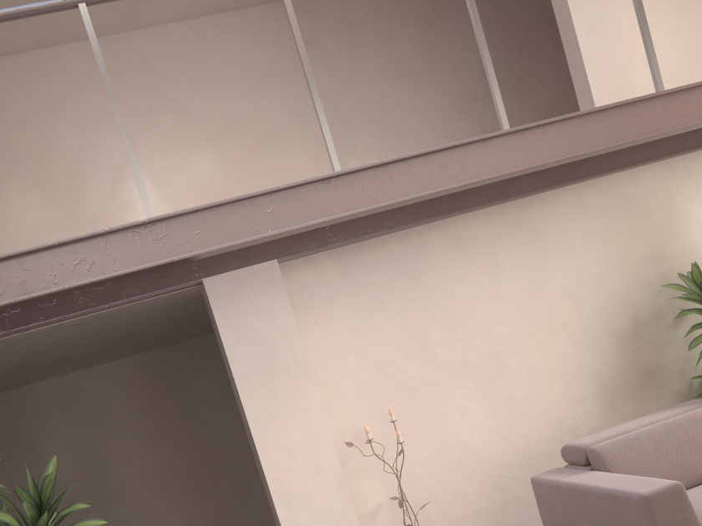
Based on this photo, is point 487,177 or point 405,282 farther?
point 405,282

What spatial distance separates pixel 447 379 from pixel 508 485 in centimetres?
72

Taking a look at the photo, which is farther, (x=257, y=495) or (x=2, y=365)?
(x=257, y=495)

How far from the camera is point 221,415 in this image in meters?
6.37

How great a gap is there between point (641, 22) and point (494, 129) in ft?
8.42

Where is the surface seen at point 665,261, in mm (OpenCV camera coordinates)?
(1923, -5, 4742)

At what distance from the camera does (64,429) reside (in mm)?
6103

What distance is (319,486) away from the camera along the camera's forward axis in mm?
3878

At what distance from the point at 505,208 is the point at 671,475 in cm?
189

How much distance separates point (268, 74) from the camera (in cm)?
641

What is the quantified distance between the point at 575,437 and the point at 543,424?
0.23 metres

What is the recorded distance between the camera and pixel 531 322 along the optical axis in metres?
4.49

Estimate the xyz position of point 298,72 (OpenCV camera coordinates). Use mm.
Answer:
(-404, -1435, 6467)

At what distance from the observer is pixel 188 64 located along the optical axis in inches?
248

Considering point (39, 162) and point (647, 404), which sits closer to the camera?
point (647, 404)

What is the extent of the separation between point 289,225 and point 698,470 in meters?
2.17

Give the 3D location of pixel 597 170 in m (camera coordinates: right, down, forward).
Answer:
(1.47, -0.53, 4.75)

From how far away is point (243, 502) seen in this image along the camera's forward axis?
6245 mm

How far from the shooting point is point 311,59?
21.4 feet

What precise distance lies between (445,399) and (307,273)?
105cm

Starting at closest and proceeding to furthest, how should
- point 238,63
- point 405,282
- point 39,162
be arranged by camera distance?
point 405,282 → point 39,162 → point 238,63

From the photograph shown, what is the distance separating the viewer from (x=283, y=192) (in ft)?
11.9

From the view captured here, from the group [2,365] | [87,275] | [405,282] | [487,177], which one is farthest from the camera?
[2,365]
